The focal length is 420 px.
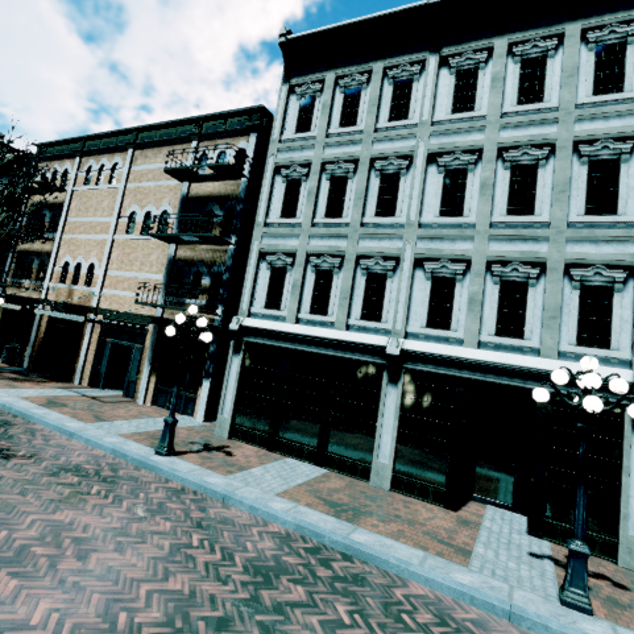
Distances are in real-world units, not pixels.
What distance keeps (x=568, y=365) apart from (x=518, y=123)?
609cm

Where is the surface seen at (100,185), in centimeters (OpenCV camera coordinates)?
(-1052, -643, 1924)

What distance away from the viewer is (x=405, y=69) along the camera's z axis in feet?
40.8

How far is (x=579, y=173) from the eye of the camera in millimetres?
10293

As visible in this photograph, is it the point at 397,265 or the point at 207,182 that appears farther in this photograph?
the point at 207,182

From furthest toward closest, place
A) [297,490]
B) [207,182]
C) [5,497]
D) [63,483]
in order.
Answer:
[207,182] > [297,490] > [63,483] > [5,497]

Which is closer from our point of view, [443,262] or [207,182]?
[443,262]

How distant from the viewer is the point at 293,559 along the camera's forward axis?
683 cm

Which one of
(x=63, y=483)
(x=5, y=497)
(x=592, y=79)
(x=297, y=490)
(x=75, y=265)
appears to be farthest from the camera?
(x=75, y=265)

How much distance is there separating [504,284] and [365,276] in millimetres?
3503

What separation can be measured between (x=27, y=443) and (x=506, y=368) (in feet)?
36.8

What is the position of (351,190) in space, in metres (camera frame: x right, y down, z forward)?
(1.01, -3.89, 12.68)

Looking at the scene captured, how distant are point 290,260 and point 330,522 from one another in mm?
7522

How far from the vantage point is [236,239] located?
49.9 ft

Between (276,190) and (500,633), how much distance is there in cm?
1207

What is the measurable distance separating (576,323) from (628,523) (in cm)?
398

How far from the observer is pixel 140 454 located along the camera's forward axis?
32.7 feet

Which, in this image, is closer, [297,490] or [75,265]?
[297,490]

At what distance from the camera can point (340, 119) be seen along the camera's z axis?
13.2 m

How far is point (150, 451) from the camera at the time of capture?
1033 cm

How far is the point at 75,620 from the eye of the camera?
4531 millimetres

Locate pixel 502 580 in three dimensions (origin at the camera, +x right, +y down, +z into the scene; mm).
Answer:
(2896, 4122, 7293)

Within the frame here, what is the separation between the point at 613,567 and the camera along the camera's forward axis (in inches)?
352
